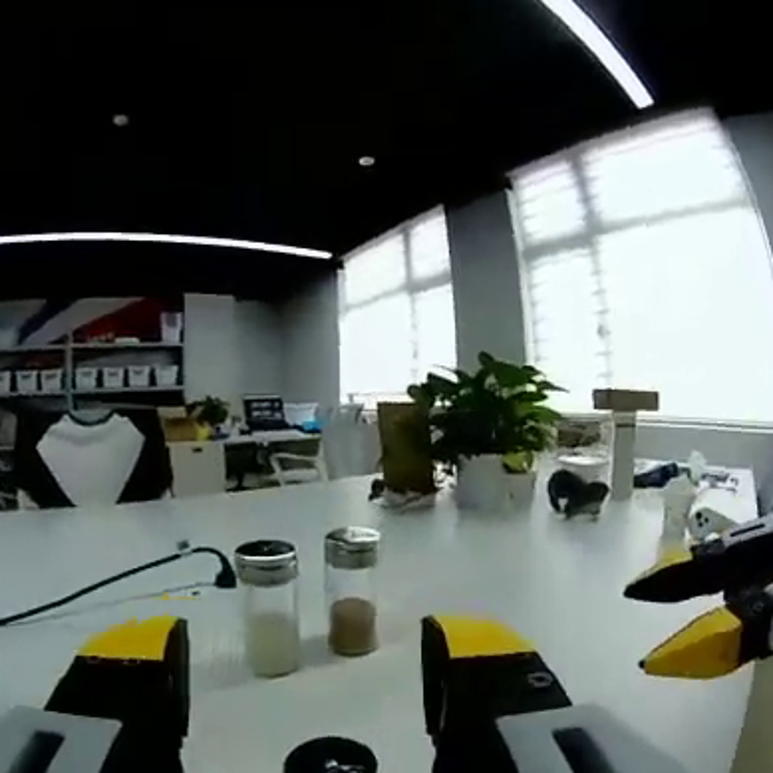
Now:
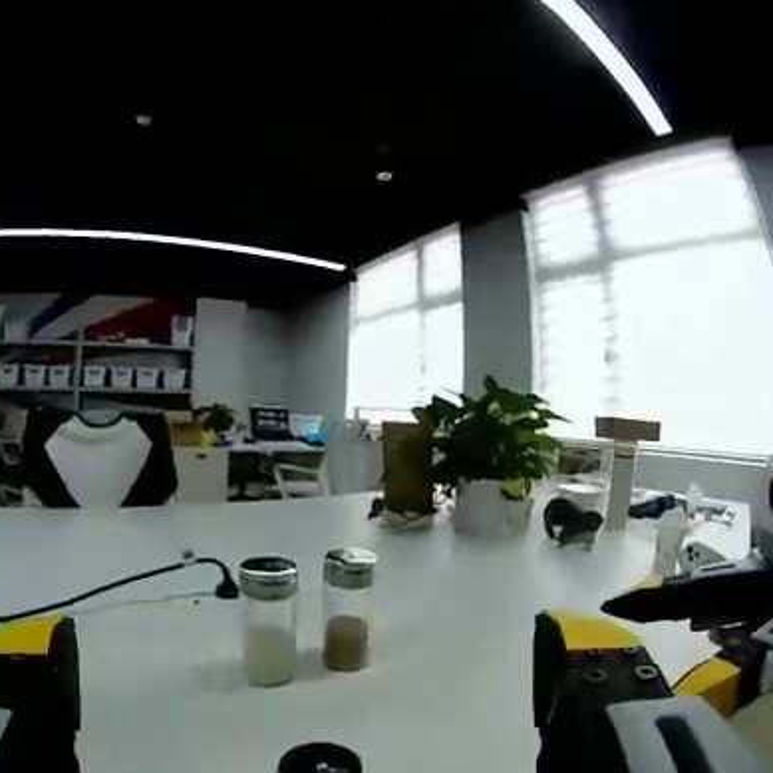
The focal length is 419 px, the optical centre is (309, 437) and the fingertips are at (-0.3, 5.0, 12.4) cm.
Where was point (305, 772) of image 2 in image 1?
[313, 771]
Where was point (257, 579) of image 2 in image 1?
[254, 564]
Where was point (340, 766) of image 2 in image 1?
[353, 762]
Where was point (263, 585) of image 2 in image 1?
[261, 570]
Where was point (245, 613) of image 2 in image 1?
[245, 601]
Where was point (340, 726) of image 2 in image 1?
[350, 716]
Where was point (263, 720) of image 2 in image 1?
[268, 714]
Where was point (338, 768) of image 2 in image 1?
[351, 765]
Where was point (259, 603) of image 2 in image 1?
[258, 589]
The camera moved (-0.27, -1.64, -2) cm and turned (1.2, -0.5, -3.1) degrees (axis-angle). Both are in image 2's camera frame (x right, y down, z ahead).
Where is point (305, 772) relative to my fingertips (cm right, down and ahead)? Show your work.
In image 1: (313, 771)
Lens distortion: too large to triangulate
Estimated depth ≈ 15.6 cm
Right of the camera ≈ -0.2 cm
Down from the camera ≈ 16.3 cm
From the fingertips = (right, down, depth) - fingertips = (-0.2, 16.3, 15.6) - (-0.3, 5.0, 12.4) = (0.1, 11.3, 3.2) cm
Is that point where the fingertips would close? no
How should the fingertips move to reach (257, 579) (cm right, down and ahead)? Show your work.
In image 1: (254, 564)
Lens distortion: too large to triangulate
Estimated depth ≈ 34.7 cm
Right of the camera ≈ -4.5 cm
Down from the camera ≈ 12.3 cm
From the fingertips = (right, down, depth) - fingertips = (-4.5, 12.3, 34.7) - (-0.3, 5.0, 12.4) = (-4.2, 7.3, 22.3) cm
Is that point where the fingertips would close? no
